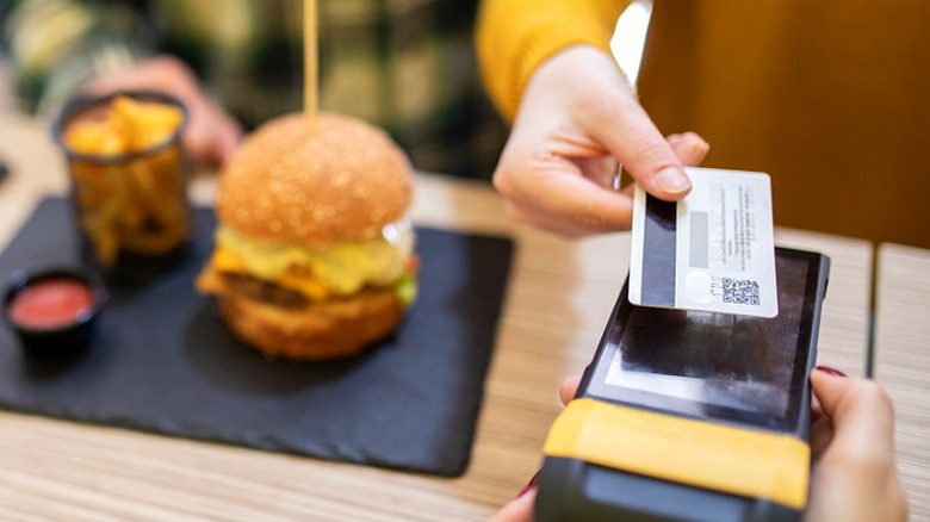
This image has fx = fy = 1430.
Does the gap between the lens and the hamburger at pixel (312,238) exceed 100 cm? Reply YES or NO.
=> NO.
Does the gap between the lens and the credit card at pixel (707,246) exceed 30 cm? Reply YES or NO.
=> YES.
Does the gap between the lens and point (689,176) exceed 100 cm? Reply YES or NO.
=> NO.
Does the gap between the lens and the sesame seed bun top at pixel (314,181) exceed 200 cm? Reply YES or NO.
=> NO.
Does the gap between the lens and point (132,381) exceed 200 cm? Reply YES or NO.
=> NO.
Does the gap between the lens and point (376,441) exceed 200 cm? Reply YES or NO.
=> NO.
